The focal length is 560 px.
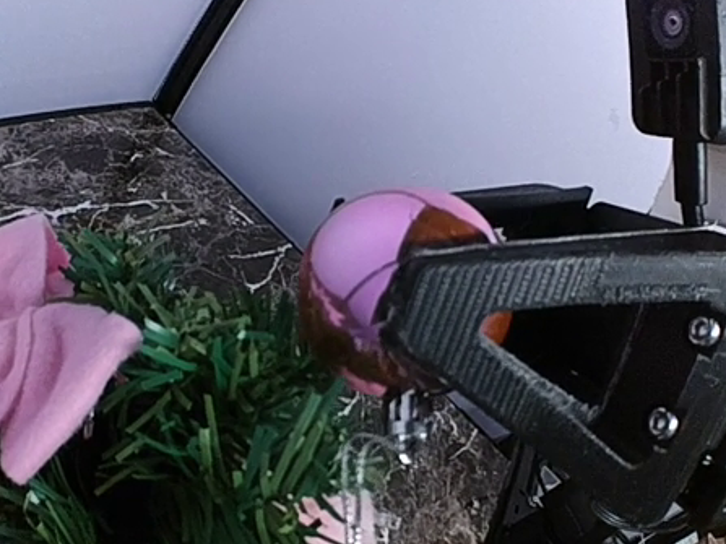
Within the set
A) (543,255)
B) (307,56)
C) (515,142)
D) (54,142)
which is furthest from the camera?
(307,56)

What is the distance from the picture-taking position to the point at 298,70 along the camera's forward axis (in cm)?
73.7

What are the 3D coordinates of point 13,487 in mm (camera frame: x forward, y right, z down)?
(94, -72, 45)

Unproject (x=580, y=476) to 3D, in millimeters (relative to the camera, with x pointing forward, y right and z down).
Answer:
(104, 45, 42)

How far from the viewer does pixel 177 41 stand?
2.418 ft

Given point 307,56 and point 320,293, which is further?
point 307,56

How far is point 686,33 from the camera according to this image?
122 millimetres

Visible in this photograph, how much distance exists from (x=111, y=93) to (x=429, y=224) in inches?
29.11

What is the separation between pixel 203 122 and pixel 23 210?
399 millimetres

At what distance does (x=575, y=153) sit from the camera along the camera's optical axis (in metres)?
0.63

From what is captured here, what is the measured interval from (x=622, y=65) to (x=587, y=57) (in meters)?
0.04

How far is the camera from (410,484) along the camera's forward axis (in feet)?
1.81

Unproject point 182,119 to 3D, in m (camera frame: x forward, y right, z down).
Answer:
(0.831, -0.284, -0.244)

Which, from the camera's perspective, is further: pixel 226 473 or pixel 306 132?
pixel 306 132

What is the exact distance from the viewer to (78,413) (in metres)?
0.10

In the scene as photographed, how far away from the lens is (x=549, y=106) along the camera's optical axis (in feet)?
2.05

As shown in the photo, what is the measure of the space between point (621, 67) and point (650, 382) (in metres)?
0.59

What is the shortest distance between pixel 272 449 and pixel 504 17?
64.2 cm

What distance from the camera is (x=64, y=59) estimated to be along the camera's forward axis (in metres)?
0.58

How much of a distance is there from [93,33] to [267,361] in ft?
2.11

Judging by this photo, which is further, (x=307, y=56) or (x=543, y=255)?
(x=307, y=56)

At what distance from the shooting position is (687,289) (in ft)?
0.32

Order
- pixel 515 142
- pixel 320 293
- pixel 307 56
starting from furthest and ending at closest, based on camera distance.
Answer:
pixel 307 56, pixel 515 142, pixel 320 293
